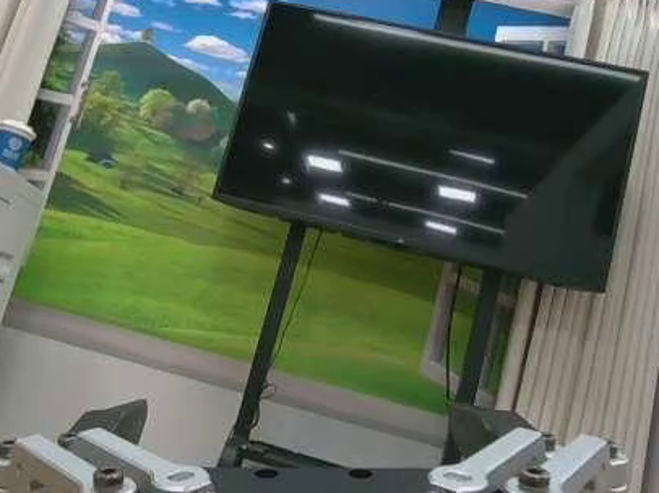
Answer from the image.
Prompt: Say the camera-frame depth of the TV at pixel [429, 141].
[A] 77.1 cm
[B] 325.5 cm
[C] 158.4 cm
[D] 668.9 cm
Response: C

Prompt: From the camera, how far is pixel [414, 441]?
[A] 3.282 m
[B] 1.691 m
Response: B

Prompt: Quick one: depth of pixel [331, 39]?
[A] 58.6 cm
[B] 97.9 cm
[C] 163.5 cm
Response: C

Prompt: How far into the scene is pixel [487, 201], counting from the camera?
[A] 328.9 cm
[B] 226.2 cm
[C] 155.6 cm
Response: C

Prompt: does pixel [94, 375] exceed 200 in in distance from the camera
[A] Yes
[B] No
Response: B

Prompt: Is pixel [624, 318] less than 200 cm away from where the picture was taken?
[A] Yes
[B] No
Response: A

